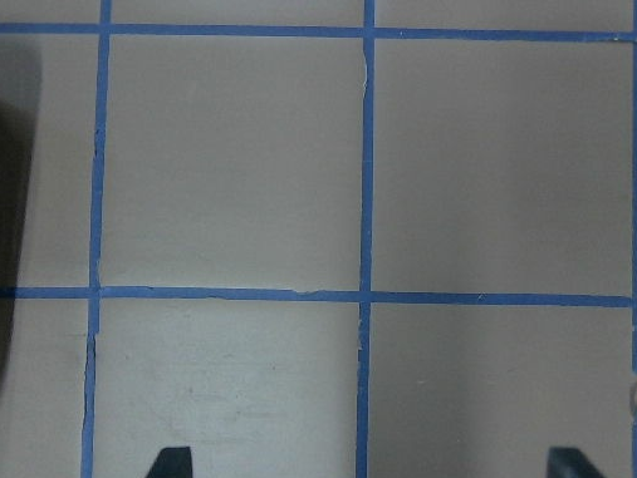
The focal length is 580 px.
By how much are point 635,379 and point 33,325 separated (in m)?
0.532

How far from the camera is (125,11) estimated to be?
0.534 m

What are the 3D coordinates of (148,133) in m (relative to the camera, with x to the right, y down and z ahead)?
(-0.152, -0.095, 0.526)

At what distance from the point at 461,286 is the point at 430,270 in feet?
0.102

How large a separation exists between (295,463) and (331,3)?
16.23 inches

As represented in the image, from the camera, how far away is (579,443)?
503 mm

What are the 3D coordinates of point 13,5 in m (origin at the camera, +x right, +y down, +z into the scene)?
(-0.278, -0.213, 0.535)

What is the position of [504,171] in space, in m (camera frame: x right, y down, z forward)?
(0.166, -0.060, 0.521)

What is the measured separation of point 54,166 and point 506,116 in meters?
0.407

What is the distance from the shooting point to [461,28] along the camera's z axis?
20.88 inches

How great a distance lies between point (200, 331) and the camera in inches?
20.20

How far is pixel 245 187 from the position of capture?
522 millimetres

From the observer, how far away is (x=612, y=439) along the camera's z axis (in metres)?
0.503

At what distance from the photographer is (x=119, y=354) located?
0.512 meters

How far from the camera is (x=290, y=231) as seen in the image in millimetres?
519

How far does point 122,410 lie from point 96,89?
28.8 cm

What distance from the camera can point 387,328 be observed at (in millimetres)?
512

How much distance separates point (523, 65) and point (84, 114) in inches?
15.61
